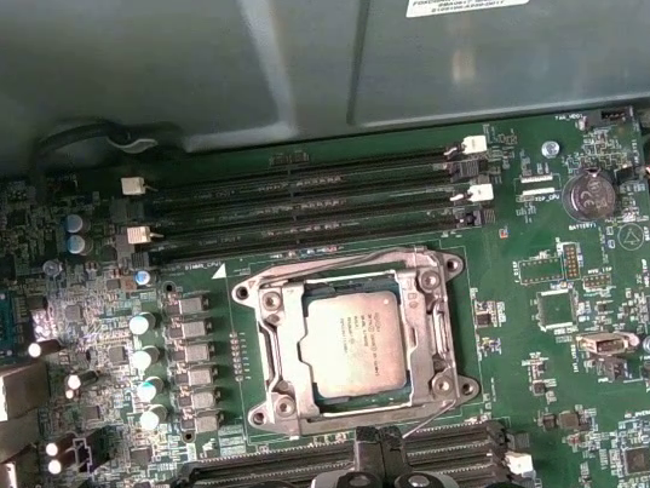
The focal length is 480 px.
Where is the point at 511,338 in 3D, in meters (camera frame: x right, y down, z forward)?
(0.084, 0.043, 0.212)

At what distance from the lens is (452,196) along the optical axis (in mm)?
209

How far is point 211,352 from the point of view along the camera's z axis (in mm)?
211

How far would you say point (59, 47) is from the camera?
0.401 ft

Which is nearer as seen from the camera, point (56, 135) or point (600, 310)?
point (56, 135)

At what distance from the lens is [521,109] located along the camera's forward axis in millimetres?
208

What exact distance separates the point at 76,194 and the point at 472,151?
0.174 meters

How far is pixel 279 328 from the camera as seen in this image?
0.207m

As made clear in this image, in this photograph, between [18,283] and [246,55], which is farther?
[18,283]

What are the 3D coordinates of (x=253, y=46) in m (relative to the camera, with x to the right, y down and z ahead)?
(-0.019, -0.053, 0.129)

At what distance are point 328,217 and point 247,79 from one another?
76 mm

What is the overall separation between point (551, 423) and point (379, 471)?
5.08 inches

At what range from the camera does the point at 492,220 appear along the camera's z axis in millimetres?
215

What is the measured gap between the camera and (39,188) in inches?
7.64

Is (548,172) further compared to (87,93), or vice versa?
(548,172)

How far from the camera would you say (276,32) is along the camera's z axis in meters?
0.121

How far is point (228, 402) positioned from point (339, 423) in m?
0.050

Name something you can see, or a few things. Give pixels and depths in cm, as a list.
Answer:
- cpu cover (276, 363): 20.7 cm
